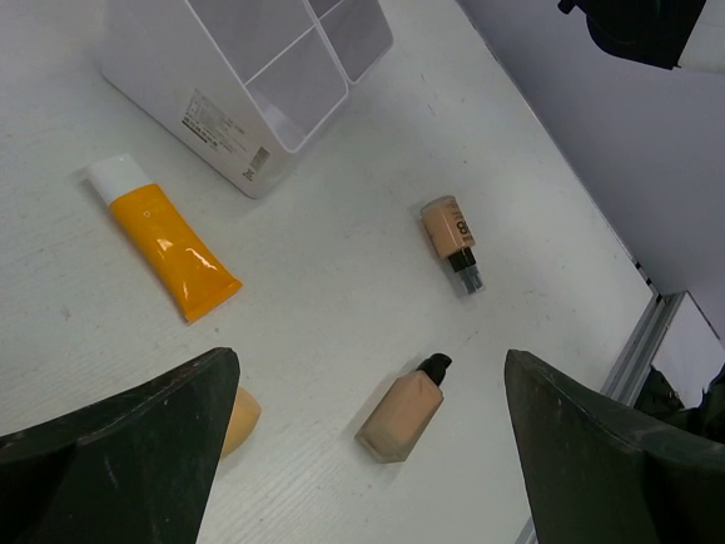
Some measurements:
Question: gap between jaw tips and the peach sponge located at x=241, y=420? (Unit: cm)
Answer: Approximately 17.5 centimeters

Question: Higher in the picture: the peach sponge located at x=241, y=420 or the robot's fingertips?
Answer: The robot's fingertips

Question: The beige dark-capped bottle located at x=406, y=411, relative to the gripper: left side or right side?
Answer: Right

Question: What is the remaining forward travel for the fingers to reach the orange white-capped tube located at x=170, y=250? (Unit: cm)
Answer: Approximately 14.8 centimeters

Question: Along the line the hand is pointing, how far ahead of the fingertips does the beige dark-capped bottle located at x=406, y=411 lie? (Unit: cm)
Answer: Approximately 9.0 centimeters

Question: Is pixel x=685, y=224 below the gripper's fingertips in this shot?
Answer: No

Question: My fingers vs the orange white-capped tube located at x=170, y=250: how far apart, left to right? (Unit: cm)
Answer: Left 13.7 centimeters

